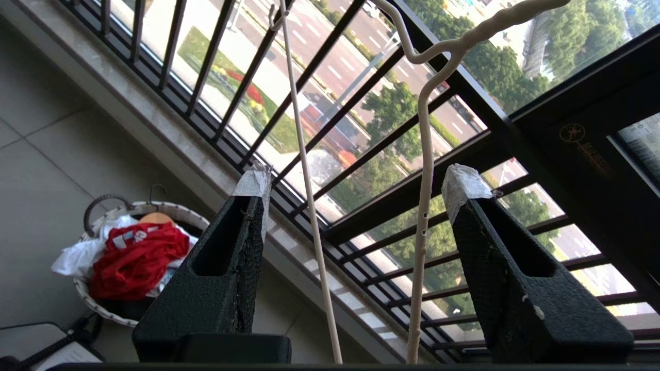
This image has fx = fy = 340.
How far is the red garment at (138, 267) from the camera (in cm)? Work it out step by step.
Physical span: about 18.2 cm
Opposite edges: (138, 223), (138, 299)
Apparent span = 299 - 223 = 76 px
Distance from the camera = focal length * physical span / apparent span = 340 * 18.2 / 76 = 81.4 cm
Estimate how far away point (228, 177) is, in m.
1.095
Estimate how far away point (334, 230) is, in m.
1.063
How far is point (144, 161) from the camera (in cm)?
116.5
